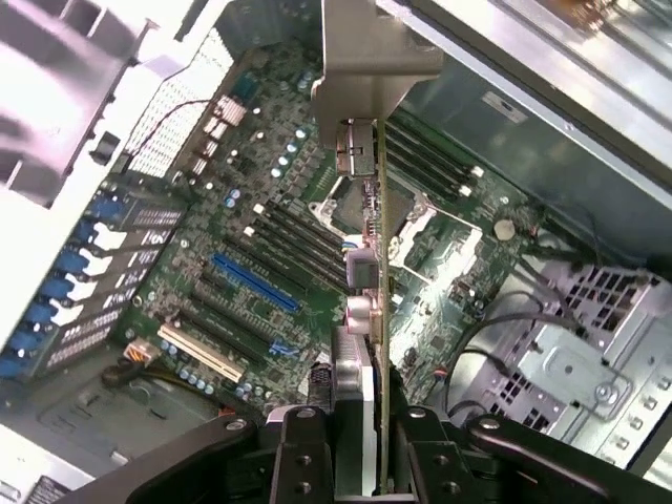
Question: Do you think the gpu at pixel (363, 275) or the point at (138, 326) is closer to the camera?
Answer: The gpu at pixel (363, 275)

